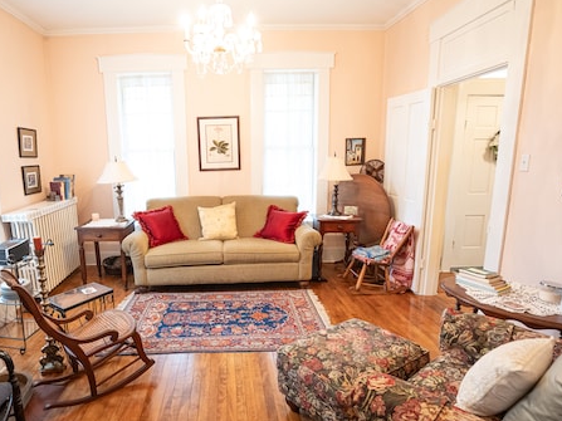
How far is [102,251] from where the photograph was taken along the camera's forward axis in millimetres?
4292

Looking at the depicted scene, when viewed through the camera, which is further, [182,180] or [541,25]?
[182,180]

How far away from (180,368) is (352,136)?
3404 mm

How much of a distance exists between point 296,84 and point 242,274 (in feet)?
8.05

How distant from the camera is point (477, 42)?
9.74 ft

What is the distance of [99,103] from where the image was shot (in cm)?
407

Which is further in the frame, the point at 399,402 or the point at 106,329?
the point at 106,329

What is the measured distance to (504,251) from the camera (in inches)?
109

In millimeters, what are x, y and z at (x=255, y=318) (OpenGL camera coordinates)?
(-236, -948, -3047)

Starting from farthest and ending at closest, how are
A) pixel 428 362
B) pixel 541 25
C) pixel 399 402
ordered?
pixel 541 25, pixel 428 362, pixel 399 402

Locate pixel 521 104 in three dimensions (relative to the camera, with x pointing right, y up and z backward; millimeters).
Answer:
(1543, 686, -2574)

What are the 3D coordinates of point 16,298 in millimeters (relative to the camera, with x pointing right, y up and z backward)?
(-1899, -632, -2278)

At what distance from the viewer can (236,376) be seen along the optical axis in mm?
2275

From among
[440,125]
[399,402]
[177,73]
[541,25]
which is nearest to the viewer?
[399,402]

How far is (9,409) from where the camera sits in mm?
1399

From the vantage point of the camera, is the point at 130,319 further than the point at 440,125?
No

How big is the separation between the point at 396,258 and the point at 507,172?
1.52 m

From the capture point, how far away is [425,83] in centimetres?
366

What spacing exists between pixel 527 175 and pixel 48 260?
4134 millimetres

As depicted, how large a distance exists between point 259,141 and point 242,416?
3200mm

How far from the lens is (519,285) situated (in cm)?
238

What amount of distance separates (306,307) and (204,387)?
1.39m

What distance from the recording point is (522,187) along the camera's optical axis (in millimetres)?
2598
